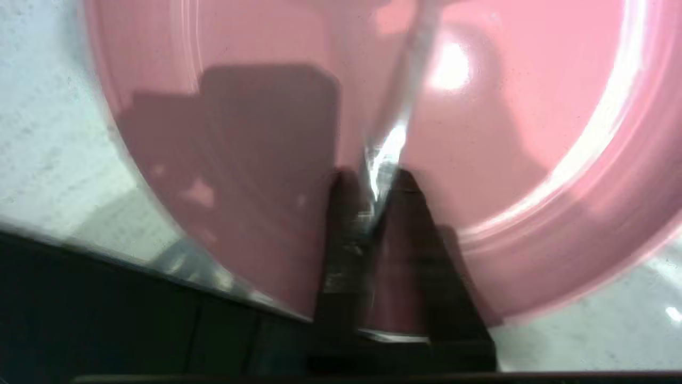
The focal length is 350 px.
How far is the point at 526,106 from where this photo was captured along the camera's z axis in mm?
120

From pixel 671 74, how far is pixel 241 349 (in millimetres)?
183

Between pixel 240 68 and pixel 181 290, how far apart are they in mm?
92

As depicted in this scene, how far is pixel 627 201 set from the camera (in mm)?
119

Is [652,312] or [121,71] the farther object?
[652,312]

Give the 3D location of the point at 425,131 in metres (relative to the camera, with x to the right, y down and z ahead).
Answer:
(0.031, -0.023, 0.124)

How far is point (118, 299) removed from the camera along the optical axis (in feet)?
0.465

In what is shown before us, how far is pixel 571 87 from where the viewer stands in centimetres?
11.6

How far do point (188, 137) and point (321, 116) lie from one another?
4.6cm

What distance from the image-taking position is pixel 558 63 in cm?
11.4

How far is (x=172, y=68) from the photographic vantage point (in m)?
0.112

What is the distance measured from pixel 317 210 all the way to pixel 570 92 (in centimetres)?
9.6

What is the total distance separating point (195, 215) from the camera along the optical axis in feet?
0.390

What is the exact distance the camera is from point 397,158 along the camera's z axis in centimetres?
12.6

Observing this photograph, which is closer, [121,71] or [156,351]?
[121,71]

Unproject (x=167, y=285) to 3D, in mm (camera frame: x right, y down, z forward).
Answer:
(-71, 37, 141)

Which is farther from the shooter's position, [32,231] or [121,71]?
[32,231]

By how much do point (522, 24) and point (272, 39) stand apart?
0.082m

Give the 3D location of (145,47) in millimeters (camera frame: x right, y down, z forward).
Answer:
(-61, -46, 107)

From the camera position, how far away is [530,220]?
130 millimetres

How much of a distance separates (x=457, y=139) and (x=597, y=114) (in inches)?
1.88
